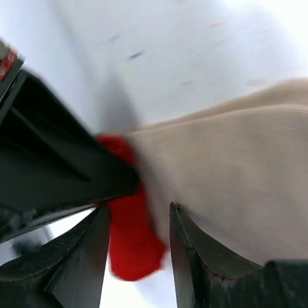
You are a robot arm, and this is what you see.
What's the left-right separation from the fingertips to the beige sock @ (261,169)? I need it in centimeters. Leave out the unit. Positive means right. 5.4
